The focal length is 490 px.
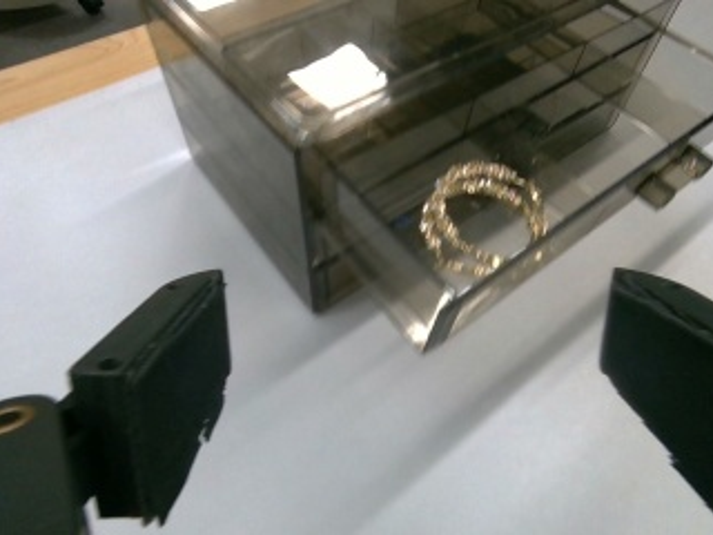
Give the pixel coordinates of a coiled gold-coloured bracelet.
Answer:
[482, 217]

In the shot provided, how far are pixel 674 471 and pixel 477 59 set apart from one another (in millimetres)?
184

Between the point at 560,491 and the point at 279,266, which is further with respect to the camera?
the point at 279,266

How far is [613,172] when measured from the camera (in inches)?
11.58

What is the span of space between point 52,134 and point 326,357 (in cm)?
22.8

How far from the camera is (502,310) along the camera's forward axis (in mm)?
238

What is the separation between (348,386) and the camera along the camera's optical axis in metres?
0.21

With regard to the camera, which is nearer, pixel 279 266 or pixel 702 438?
pixel 702 438

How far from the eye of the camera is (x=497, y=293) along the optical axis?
0.15 meters

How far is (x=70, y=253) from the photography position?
0.822 feet

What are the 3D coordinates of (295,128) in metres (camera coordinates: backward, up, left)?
(-0.150, 0.043, 0.019)

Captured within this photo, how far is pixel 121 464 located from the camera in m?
0.06

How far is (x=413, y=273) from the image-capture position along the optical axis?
5.28 inches

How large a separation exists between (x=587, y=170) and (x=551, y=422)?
0.17 metres

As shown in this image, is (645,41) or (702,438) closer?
(702,438)

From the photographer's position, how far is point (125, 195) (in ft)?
0.90

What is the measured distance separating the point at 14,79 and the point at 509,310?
38.8cm

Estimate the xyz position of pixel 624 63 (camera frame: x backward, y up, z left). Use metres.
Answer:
(-0.261, 0.112, -0.147)
